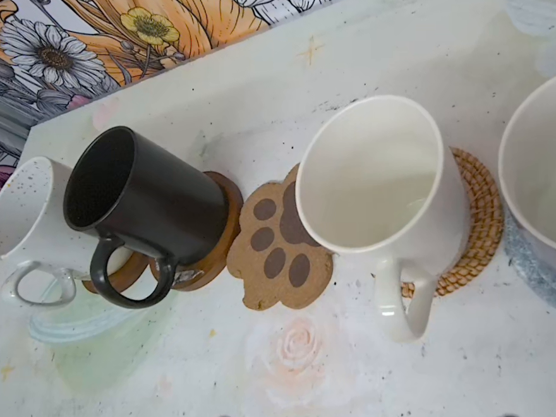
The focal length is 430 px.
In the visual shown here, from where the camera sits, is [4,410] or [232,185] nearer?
[232,185]

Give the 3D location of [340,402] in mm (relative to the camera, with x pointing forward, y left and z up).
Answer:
(288, -44, -123)

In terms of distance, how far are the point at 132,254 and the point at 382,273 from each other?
324 mm

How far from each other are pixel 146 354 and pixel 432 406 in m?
0.269

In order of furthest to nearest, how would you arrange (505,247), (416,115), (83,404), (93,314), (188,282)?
(93,314), (83,404), (188,282), (505,247), (416,115)

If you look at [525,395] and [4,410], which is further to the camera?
[4,410]

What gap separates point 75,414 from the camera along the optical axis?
0.448m

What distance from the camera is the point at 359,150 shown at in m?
0.247

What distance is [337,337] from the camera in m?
0.306

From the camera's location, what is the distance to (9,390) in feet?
1.730

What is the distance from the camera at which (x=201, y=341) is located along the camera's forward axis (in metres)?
0.385

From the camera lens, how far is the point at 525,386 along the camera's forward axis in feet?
0.724

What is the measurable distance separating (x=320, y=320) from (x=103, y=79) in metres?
0.520

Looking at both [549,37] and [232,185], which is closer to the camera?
[549,37]

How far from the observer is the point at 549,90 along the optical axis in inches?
7.05

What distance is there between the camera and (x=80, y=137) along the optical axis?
0.652 m

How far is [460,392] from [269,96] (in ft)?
1.035

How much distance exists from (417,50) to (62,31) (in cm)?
46.5

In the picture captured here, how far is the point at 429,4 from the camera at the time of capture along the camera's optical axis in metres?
0.359

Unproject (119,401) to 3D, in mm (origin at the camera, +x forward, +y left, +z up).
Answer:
(418, 134, -160)

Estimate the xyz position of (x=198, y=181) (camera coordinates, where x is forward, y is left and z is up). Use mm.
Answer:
(386, 63, 22)

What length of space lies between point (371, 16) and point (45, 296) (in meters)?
0.374

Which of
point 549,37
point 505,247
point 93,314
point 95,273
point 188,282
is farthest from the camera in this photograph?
point 93,314
